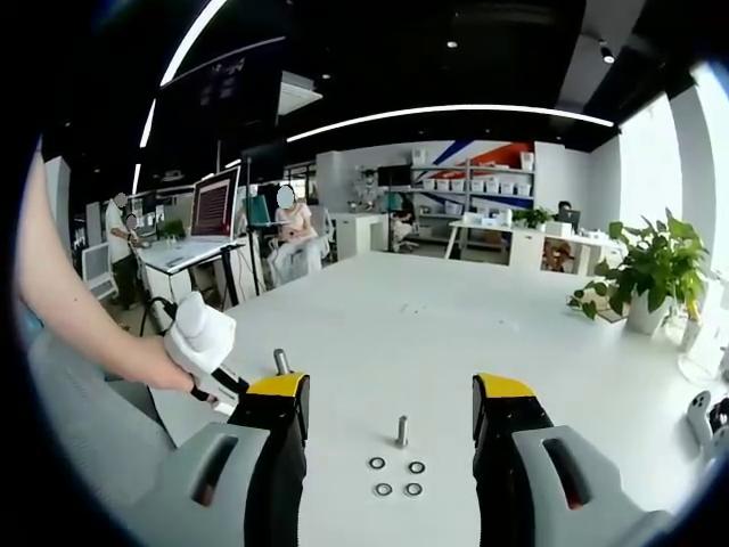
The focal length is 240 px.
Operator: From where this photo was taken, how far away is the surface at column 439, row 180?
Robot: 18.9 ft
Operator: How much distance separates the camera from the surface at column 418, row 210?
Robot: 19.5 ft
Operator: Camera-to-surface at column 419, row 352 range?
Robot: 1.5 ft
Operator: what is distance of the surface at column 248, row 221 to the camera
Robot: 5.9 ft
